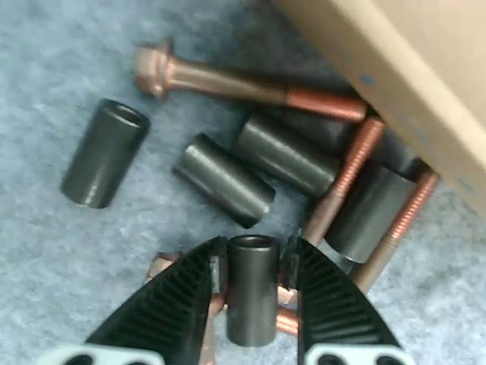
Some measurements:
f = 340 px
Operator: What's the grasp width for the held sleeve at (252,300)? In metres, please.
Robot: The real width of the held sleeve at (252,300) is roughly 0.016 m.
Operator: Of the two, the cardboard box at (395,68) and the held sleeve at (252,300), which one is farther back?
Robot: When the cardboard box at (395,68) and the held sleeve at (252,300) are compared by camera distance, the farther is the held sleeve.
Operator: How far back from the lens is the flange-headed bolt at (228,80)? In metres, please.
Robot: The flange-headed bolt at (228,80) has a depth from the camera of 0.107 m.
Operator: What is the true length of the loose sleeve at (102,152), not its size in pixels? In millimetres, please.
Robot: At full length, the loose sleeve at (102,152) measures close to 36 mm.
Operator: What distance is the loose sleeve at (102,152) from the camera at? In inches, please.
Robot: The distance from the camera to the loose sleeve at (102,152) is 4.3 in.
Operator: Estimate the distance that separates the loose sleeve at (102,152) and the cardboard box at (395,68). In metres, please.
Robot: The actual distance between the loose sleeve at (102,152) and the cardboard box at (395,68) is close to 0.088 m.
